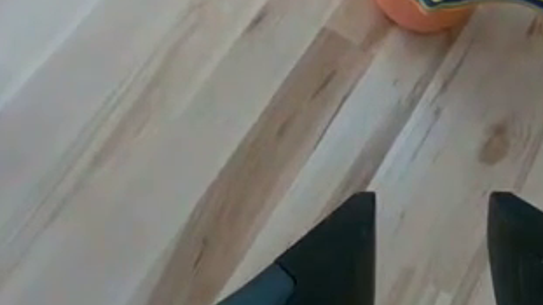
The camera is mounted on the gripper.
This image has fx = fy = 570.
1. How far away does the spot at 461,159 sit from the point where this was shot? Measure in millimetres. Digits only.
388
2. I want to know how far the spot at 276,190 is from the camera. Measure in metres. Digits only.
0.384
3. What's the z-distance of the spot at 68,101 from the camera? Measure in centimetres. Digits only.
39.7
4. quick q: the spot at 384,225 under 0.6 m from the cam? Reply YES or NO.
YES.
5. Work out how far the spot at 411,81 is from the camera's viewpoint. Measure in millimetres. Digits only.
401
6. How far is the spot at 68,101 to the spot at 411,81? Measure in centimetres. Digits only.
23.0
